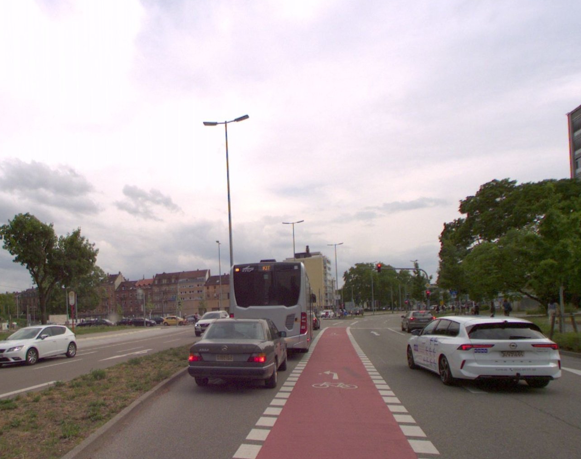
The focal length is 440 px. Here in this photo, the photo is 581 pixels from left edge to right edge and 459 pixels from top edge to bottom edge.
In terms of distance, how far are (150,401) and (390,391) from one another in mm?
4580

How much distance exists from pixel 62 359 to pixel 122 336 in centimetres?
1862

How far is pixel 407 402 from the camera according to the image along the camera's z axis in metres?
7.60

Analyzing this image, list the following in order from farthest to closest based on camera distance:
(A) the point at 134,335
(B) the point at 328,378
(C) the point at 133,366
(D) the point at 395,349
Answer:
(A) the point at 134,335 > (D) the point at 395,349 > (C) the point at 133,366 > (B) the point at 328,378

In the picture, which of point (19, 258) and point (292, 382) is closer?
point (292, 382)

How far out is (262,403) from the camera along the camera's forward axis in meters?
7.18

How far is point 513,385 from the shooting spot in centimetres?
883

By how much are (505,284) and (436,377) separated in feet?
134

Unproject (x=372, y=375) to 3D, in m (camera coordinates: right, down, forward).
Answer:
(1.88, 3.45, 10.84)

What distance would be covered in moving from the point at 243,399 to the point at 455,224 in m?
83.6

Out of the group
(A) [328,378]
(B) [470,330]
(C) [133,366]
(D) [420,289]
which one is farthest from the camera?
(D) [420,289]

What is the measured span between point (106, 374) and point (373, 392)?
5.89 metres

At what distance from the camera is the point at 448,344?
9.57 meters

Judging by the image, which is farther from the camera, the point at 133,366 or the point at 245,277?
the point at 245,277

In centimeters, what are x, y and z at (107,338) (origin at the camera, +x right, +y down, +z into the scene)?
(-1437, 821, 3174)

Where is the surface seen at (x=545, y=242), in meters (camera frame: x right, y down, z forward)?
(8.83, 0.70, 18.70)

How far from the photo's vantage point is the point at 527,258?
62.9 ft

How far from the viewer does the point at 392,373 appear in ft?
36.4

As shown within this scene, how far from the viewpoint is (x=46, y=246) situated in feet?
121

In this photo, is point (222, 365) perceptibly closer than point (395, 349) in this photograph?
Yes

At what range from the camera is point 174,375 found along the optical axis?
30.6 ft

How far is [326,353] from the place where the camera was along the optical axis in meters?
16.4

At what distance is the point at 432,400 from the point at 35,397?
6.87 metres
